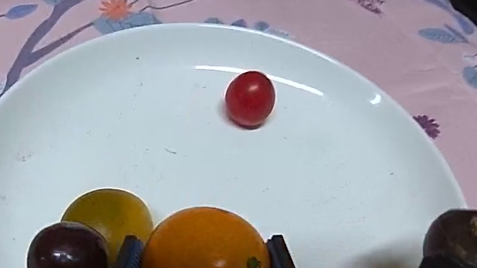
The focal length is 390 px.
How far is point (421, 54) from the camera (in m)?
0.319
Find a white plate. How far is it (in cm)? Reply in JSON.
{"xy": [336, 178], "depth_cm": 21.5}
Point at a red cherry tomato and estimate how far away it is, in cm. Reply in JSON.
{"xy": [250, 99], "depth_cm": 21.4}
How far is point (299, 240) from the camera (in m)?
0.187
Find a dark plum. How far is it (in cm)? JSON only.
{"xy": [65, 261], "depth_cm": 11.4}
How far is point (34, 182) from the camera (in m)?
0.182
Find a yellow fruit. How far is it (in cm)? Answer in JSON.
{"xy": [110, 216], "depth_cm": 14.2}
